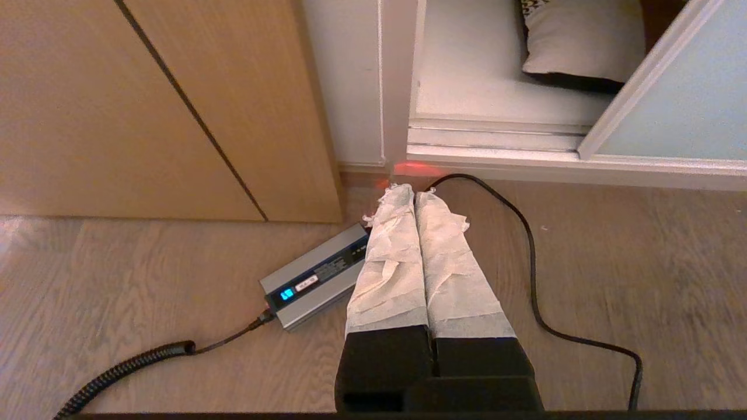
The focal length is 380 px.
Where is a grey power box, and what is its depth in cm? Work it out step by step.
Pixel: (315, 280)
Edge pixels: (308, 252), (336, 299)
Span in pixels = √((336 - 308)² + (299 - 252)²) = 55 px
Real span ≈ 10.5 cm
Distance = focal length · real span / span in pixels = 380 · 10.5 / 55 = 72.5 cm
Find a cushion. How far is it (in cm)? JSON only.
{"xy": [585, 32], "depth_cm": 74.3}
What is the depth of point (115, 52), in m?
0.40
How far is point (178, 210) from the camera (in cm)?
74.4
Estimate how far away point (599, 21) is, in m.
0.75
